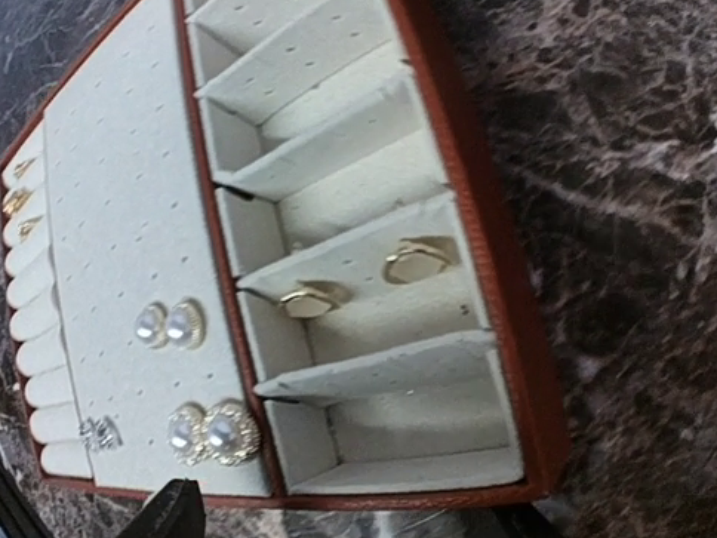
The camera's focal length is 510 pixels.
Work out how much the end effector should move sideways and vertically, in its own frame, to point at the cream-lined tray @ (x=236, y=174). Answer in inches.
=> left: 0.9; up: 2.1
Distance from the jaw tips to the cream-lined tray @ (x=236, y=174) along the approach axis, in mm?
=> 48
